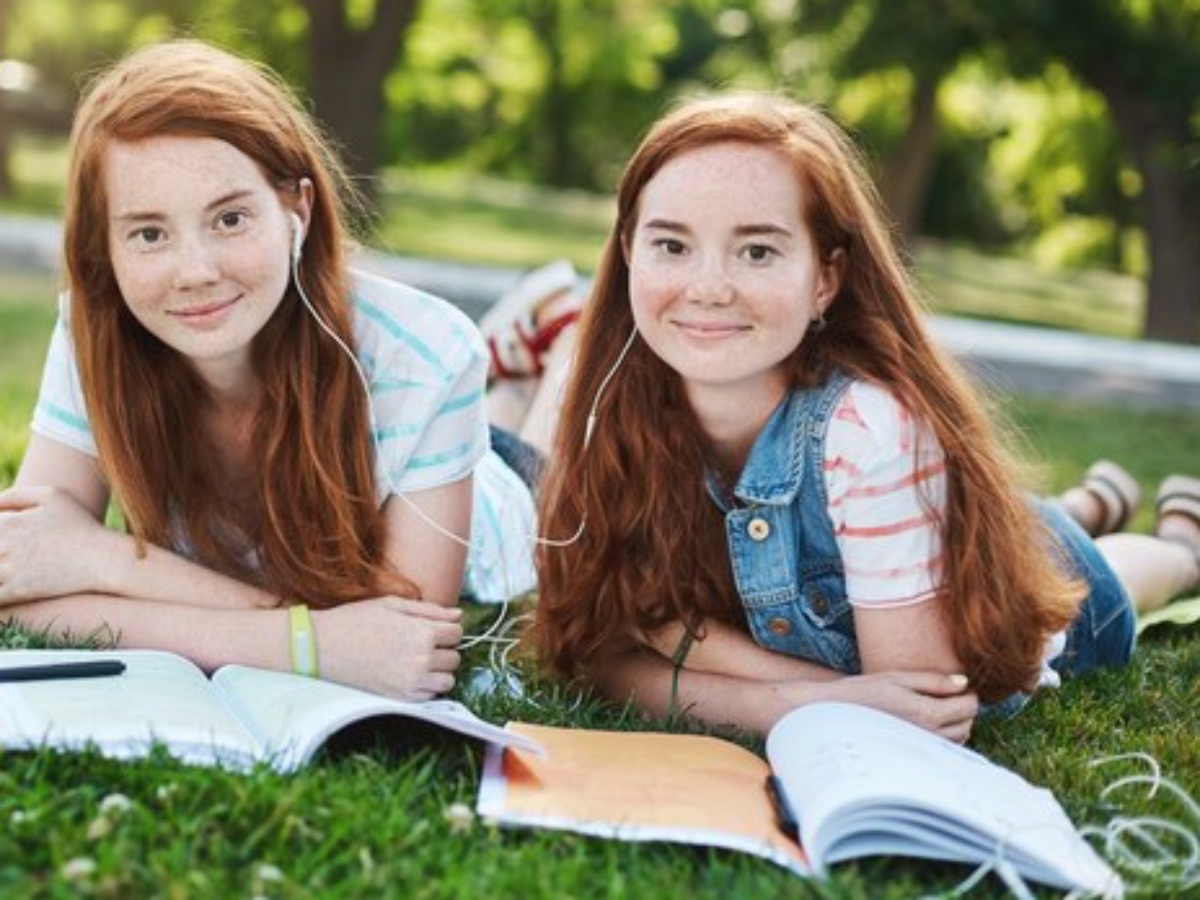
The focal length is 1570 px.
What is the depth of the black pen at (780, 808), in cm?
272.7
